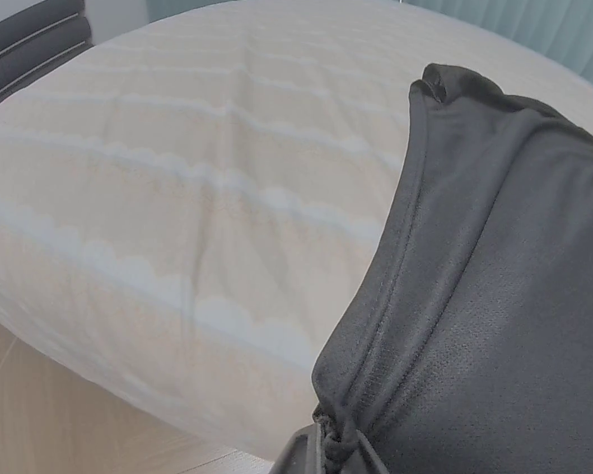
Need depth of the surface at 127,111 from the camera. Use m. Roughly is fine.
0.24 meters.
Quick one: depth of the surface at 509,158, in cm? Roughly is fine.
19 centimeters.
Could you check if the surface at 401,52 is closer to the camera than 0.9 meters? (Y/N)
Y.
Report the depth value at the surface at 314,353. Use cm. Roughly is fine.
11 centimeters.
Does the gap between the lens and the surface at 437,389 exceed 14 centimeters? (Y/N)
N.
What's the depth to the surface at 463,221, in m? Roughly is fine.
0.15 meters.
